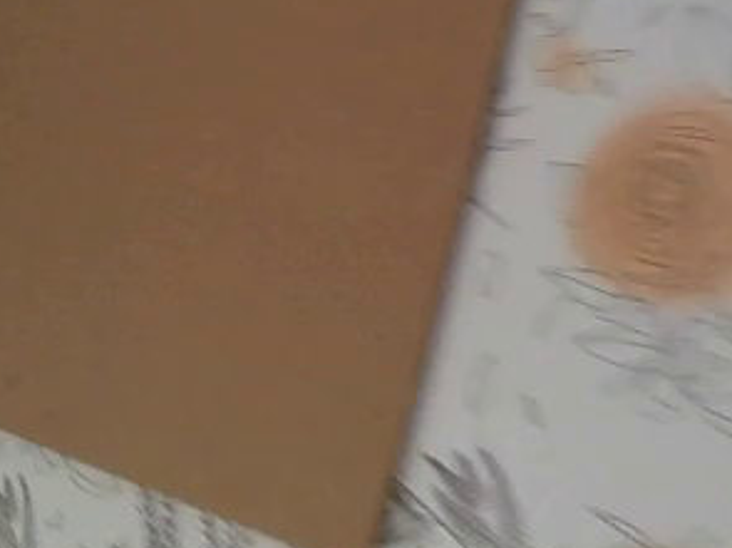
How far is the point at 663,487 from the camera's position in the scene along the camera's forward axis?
0.698ft

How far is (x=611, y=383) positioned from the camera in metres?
0.223

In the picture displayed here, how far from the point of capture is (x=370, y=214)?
10.25 inches

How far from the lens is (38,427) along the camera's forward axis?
304 mm

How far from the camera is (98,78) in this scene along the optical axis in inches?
12.75

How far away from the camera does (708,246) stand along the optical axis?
8.60 inches

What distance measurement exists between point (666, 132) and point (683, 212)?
0.73 inches

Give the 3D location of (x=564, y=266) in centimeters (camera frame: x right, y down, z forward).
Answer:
(4.4, -0.2, 23.4)

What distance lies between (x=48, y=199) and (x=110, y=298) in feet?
0.146

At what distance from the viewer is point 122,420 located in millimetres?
288

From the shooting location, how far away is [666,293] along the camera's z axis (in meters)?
0.221

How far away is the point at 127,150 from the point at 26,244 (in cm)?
4.5

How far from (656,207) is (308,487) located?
0.336 feet

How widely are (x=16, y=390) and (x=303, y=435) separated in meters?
0.102

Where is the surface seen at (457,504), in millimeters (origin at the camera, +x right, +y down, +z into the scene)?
(20, 49, 235)

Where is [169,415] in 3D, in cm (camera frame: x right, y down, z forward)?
(-5.0, 3.6, 27.9)

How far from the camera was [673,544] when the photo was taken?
0.689 ft

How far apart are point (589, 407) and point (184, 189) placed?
0.130m
